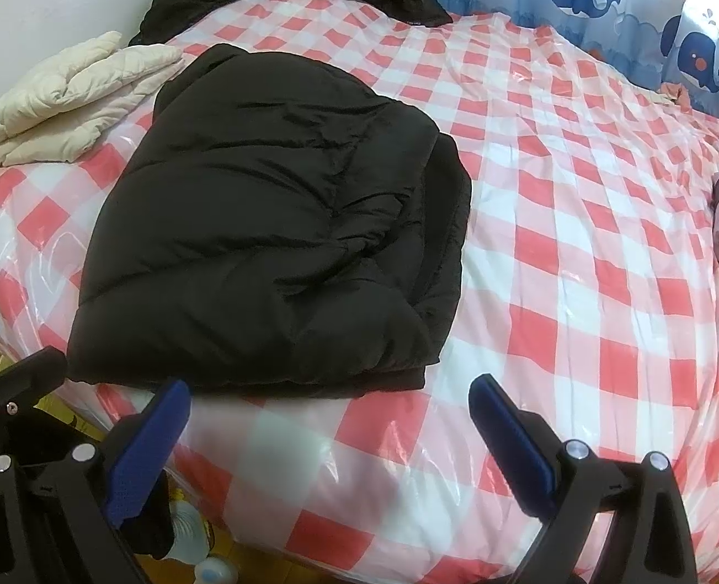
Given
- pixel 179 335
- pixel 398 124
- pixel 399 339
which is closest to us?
pixel 179 335

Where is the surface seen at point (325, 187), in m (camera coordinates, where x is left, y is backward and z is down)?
(0.021, -0.211, -0.067)

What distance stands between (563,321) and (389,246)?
214 mm

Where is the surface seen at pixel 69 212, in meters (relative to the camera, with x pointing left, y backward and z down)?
(0.328, -0.276, -0.091)

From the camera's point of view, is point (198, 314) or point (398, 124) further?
point (398, 124)

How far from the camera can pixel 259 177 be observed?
19.9cm

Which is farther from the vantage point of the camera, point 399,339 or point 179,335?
point 399,339

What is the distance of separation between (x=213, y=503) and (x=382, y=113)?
1.115ft

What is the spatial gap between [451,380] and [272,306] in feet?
0.534

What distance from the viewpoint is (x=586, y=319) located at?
304 millimetres

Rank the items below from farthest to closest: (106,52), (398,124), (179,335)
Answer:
1. (106,52)
2. (398,124)
3. (179,335)

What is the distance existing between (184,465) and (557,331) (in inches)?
13.97

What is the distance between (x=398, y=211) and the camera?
22.0cm

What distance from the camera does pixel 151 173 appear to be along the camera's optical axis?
7.78 inches

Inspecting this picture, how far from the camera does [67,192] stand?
279 mm

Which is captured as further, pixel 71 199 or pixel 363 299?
pixel 71 199

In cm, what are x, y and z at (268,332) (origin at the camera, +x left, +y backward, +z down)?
(4.7, -17.0, 2.1)

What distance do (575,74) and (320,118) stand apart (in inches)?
31.11

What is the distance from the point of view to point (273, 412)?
232 millimetres

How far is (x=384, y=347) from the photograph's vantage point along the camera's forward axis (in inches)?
7.76

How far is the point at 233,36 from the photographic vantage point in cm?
55.1

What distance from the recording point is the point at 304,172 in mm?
206

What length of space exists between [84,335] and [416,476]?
248mm
